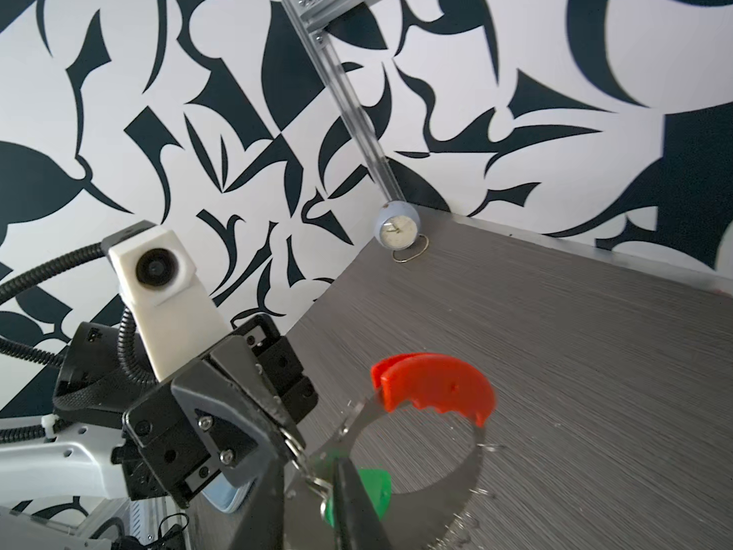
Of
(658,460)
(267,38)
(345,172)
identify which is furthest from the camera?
(345,172)

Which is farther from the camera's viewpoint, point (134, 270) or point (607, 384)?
point (607, 384)

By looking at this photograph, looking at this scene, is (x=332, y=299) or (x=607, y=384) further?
(x=332, y=299)

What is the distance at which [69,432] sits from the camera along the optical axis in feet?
0.790

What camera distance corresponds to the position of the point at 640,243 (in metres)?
0.508

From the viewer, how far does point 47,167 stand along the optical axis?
0.446m

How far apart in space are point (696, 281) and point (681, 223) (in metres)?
0.066

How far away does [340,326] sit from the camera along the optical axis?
0.659 metres

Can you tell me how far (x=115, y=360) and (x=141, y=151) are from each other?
0.448 meters

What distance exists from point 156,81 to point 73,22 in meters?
0.120

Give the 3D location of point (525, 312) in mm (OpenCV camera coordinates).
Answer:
(216, 50, 515)

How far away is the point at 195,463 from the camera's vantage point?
0.172m

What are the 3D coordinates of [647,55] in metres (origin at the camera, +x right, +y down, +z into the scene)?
(0.255, -0.191, 0.367)

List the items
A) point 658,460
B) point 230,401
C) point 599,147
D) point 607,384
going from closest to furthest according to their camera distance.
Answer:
point 230,401
point 658,460
point 607,384
point 599,147

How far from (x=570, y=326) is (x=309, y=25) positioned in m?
0.608

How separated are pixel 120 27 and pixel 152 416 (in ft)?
1.903

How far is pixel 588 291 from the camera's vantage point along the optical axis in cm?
49.7

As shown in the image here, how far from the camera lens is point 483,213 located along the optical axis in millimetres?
687

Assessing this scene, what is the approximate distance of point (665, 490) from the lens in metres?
0.349

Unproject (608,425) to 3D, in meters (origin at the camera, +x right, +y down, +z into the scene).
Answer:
(0.246, 0.147, 0.395)

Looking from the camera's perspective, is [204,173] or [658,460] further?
[204,173]

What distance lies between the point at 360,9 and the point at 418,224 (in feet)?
1.114

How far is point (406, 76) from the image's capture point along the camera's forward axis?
575 mm
